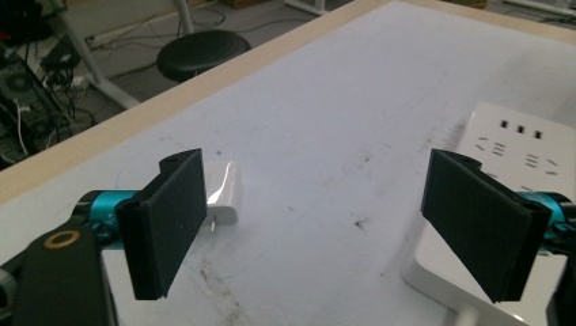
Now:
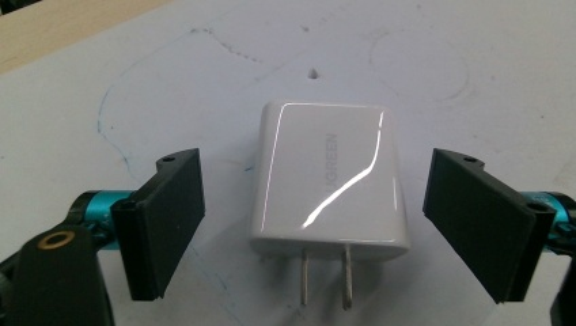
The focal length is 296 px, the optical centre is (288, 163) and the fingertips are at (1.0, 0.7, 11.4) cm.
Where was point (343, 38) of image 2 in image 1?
[235, 134]
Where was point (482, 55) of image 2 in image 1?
[302, 134]
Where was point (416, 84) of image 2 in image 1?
[267, 151]
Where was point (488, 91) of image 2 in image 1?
[301, 150]
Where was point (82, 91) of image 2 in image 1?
[107, 172]
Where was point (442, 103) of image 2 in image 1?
[277, 158]
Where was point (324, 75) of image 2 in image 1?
[223, 152]
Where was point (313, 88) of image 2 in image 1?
[217, 159]
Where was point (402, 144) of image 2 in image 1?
[255, 179]
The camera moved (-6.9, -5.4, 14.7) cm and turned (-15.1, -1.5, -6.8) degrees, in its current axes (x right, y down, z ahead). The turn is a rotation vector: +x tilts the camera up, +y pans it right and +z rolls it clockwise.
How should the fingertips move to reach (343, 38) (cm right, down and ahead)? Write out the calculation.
In image 1: (235, 134)
Lens distortion: small
Corrected for the turn = (235, 134) rotated by (15.1, 1.5, 6.8) degrees = (249, 45)
Disparity in x = 249 - 343 = -94 px
Pixels from centre = 249 - 288 = -39 px
Depth = (focal length * move right - pixels from centre * move ahead) / disparity = (296 * (-6.9) - (-39) * 14.7) / (-94) = (-2042.4 - (-573.3)) / (-94) = -1469.1 / (-94) = 15.6 cm
Right of the camera = (x - centre x) * depth / focal length = (343 - 288) * 15.6 / 296 = 2.9 cm
Down from the camera = (y - centre y) * depth / focal length = (38 - 163) * 15.6 / 296 = -6.6 cm
Offset = (right, down, depth) - fingertips = (2.9, -6.6, 15.6) - (1.0, 0.7, 11.4) = (1.9, -7.3, 4.2) cm
Between the fingers? no
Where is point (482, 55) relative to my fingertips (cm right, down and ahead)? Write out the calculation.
In image 1: (302, 134)
Lens distortion: small
Corrected for the turn = (302, 134) rotated by (15.1, 1.5, 6.8) degrees = (319, 54)
Disparity in x = 319 - 482 = -163 px
Pixels from centre = 319 - 288 = 31 px
Depth = (focal length * move right - pixels from centre * move ahead) / disparity = (296 * (-6.9) - 31 * 14.7) / (-163) = (-2042.4 - 455.7) / (-163) = -2498.1 / (-163) = 15.3 cm
Right of the camera: about 10.2 cm
Down from the camera: about -5.7 cm
Offset = (right, down, depth) - fingertips = (10.2, -5.7, 15.3) - (1.0, 0.7, 11.4) = (9.2, -6.4, 3.9) cm
Between the fingers? no
